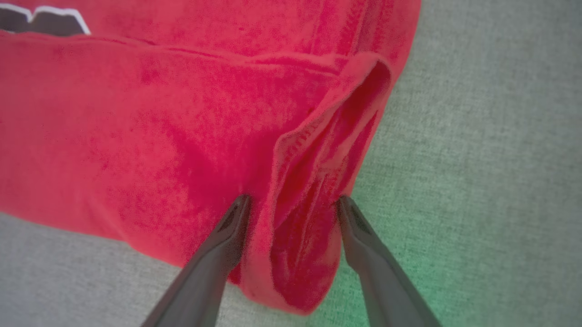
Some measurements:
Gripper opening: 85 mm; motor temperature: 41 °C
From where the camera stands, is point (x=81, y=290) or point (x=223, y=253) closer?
Point (x=223, y=253) is closer to the camera.
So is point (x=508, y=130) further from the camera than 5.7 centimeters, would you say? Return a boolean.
true
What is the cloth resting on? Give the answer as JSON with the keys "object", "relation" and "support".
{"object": "cloth", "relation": "on", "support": "flat surface"}
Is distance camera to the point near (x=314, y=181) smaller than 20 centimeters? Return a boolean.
true
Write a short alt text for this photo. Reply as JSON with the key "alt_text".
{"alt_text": "Two dark gripper fingers at the folded end of a piece of soft fabric lying on a flat surface."}
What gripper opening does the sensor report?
85 mm
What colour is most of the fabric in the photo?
Bright pinkish red
